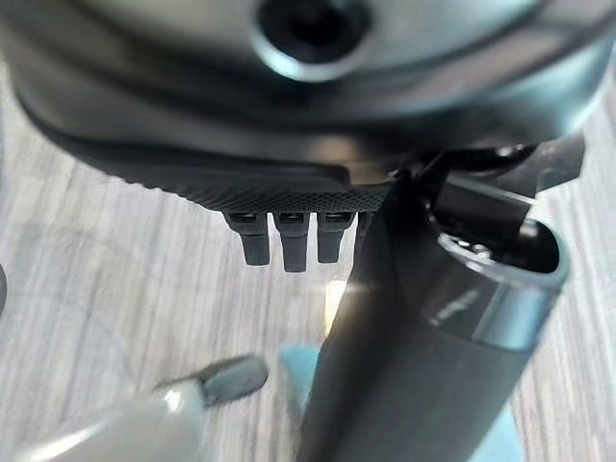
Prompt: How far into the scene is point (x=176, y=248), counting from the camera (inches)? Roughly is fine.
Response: Around 23 inches.

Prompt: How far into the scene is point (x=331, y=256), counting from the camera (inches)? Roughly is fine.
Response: Around 7 inches.

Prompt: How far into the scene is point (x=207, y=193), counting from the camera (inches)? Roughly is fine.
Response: Around 3 inches.

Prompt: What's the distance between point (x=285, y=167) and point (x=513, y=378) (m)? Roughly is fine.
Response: roughly 0.07 meters

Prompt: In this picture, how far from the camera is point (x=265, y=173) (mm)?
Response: It's roughly 65 millimeters from the lens.

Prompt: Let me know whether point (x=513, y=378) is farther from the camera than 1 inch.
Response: Yes

